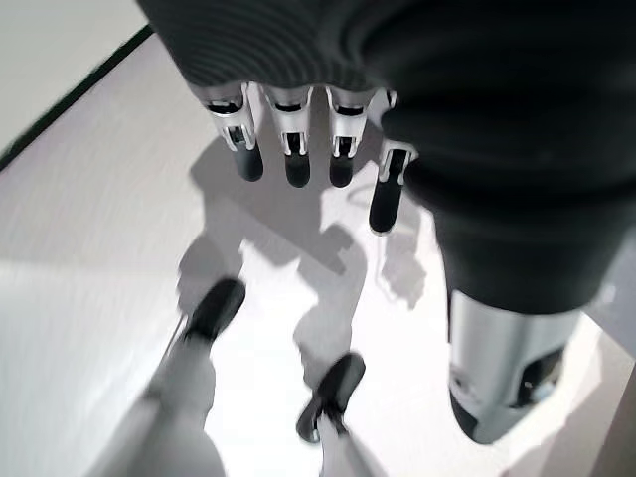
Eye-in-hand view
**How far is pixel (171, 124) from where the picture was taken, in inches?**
About 25.7 in from the camera.

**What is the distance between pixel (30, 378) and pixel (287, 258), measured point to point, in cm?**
Best guess: 51.5 cm.

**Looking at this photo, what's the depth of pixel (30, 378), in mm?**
Looks like 542 mm.

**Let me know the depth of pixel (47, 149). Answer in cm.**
Around 58.5 cm.

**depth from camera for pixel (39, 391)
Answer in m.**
Looks like 0.544 m.

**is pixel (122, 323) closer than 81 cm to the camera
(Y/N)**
Y

